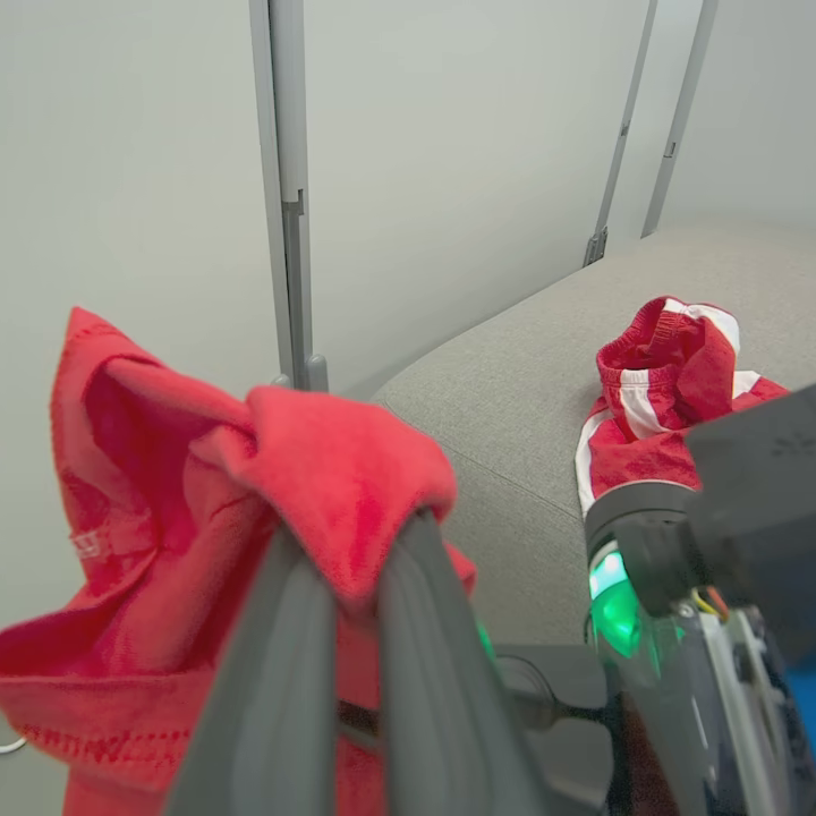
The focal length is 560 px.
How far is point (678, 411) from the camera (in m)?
0.481
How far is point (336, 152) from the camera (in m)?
0.752
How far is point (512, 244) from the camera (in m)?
1.229
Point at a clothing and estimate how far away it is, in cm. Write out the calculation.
Position in the image: (673, 383)
Edge pixels: (579, 495), (737, 323)
Size in the image = sqrt((737 - 579)^2 + (495 - 323)^2) = 234 px
Physical size ≈ 19.3 cm
Distance from the camera = focal length * physical size / size in the image = 560 * 19.3 / 234 = 46.2 cm
